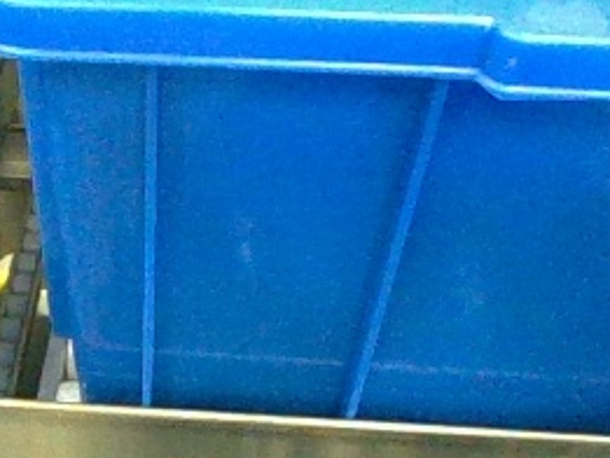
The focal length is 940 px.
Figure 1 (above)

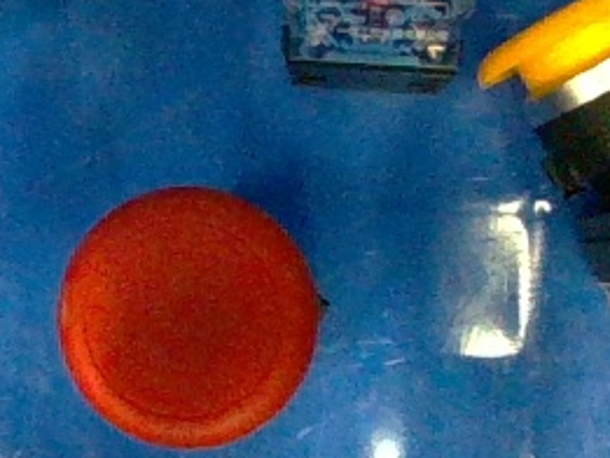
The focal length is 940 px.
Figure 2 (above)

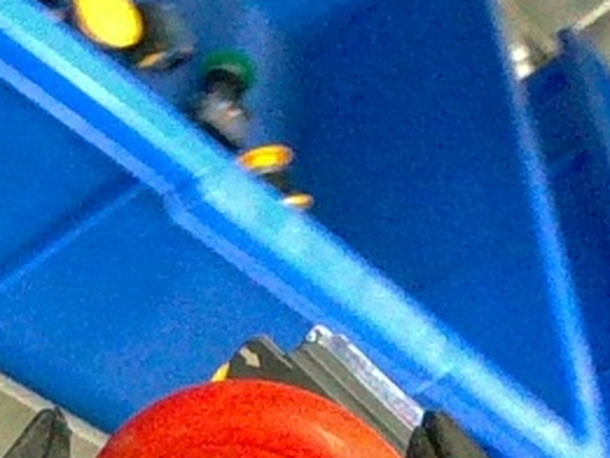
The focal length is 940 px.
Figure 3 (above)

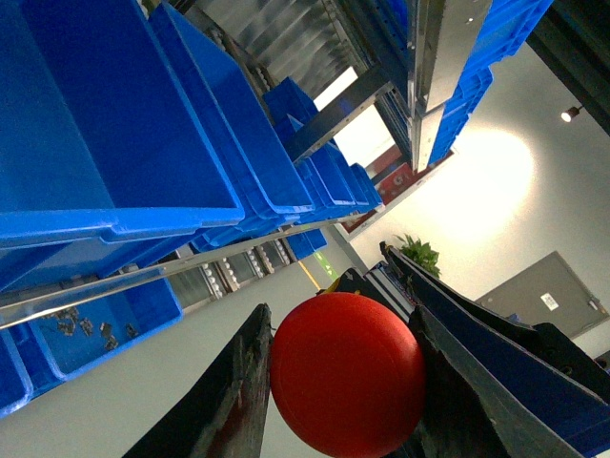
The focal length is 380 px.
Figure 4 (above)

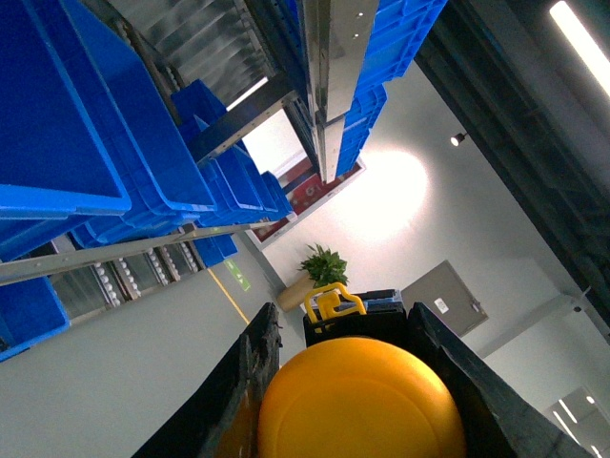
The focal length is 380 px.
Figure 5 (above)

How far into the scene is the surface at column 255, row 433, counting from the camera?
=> ~7.6 cm
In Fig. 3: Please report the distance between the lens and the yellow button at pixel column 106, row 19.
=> ~54.5 cm
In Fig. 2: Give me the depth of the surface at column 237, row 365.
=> ~13.4 cm
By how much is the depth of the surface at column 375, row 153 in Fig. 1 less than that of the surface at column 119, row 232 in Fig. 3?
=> 8.6 cm
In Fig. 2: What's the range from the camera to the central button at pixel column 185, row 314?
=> ~13.5 cm
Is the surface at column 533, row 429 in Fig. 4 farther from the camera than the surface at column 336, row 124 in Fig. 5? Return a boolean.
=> False
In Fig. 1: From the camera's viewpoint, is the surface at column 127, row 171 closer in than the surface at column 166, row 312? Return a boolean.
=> True
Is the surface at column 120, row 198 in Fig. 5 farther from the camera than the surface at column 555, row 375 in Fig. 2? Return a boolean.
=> True
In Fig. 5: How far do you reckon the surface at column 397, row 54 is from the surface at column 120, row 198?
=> ~51.5 cm
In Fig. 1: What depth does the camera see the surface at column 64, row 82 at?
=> ~21.4 cm
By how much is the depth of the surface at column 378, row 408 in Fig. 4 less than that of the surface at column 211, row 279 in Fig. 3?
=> 25.3 cm
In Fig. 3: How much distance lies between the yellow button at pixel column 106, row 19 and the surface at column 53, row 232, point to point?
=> ~26.0 cm
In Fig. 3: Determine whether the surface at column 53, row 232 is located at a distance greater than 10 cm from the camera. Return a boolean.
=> True
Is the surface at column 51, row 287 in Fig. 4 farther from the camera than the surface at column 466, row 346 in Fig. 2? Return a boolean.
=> True
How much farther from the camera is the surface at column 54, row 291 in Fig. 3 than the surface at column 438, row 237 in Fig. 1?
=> 8.6 cm
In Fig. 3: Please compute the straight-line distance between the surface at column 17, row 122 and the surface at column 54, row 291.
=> ~7.9 cm
